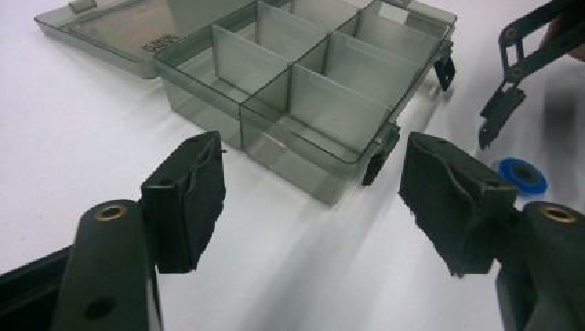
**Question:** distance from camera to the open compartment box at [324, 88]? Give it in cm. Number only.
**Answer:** 17.5

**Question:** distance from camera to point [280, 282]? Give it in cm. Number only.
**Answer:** 14.1

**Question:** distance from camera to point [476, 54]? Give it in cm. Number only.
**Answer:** 29.6

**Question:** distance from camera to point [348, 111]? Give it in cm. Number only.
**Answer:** 17.6

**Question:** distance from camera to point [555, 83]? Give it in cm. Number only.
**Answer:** 27.8

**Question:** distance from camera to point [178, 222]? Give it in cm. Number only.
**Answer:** 7.0

